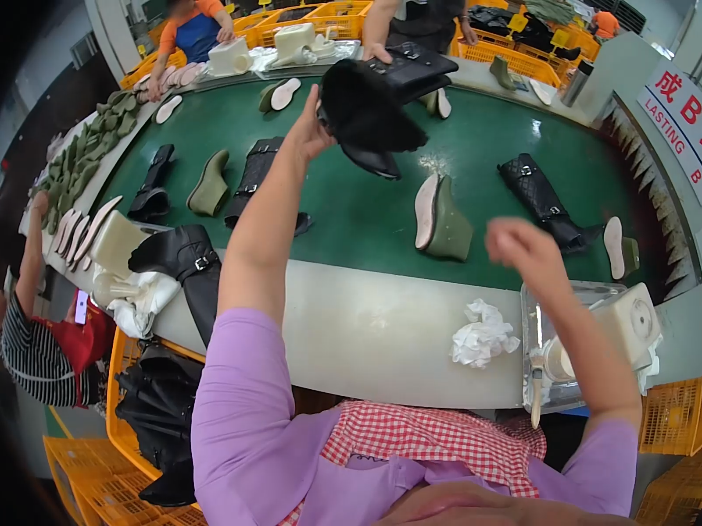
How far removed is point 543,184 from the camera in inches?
23.07

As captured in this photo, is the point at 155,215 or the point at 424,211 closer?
the point at 424,211

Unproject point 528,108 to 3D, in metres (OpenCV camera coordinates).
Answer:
(0.784, -0.716, 0.885)

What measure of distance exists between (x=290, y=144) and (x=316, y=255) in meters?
0.281

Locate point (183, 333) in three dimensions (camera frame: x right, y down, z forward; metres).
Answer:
(-0.389, 0.159, 0.518)

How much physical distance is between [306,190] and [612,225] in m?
0.933

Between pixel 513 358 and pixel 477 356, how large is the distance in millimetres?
89

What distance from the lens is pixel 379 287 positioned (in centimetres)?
53.5

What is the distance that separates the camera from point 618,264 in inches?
19.17

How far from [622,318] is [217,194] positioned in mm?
982

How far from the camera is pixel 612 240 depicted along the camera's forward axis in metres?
0.524

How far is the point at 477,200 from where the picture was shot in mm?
618

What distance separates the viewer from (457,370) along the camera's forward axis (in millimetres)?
446

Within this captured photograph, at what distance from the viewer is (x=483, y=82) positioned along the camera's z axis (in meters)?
0.856

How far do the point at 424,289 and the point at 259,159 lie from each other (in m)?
0.558

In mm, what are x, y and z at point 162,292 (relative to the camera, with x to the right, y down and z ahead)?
(-444, 68, 517)

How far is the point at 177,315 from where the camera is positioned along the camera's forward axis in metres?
0.536

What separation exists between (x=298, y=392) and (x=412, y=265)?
0.415 metres

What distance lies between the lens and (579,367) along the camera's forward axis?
23.6 centimetres
